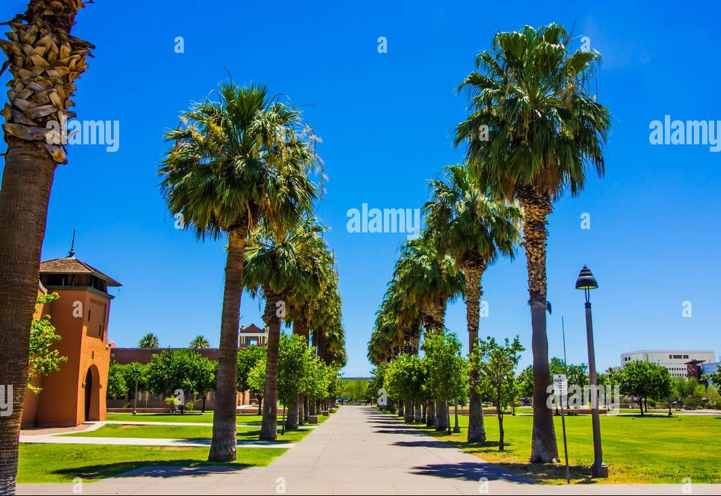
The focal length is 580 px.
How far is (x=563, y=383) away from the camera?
13.5 metres

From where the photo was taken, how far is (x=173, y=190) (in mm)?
19337

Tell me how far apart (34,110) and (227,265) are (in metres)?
11.4

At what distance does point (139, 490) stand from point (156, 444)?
16.3m

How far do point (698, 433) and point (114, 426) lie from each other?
41.7m

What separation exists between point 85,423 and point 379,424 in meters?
24.0

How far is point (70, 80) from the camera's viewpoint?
362 inches

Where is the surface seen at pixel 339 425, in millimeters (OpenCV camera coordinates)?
(-1745, 15040, 49251)

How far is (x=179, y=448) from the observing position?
24837mm

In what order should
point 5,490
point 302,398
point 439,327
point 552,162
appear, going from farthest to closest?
point 302,398 > point 439,327 > point 552,162 > point 5,490

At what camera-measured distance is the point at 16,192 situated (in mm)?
8545

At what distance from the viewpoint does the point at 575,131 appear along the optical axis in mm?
19376

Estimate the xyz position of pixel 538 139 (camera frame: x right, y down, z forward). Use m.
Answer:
(5.92, -3.61, 19.14)

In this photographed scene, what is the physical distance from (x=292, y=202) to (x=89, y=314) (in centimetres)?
2954

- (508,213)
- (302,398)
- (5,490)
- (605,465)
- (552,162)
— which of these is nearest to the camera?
(5,490)

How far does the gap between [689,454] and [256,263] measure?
73.3ft

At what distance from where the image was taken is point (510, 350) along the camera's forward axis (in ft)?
78.3

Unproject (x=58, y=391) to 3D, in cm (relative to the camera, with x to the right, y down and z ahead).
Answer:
(-2073, 990, 4082)

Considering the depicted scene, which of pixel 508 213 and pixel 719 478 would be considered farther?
pixel 508 213

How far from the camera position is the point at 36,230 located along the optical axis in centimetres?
859

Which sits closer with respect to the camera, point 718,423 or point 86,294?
point 86,294

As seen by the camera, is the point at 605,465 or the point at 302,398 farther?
the point at 302,398

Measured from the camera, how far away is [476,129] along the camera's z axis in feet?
69.5
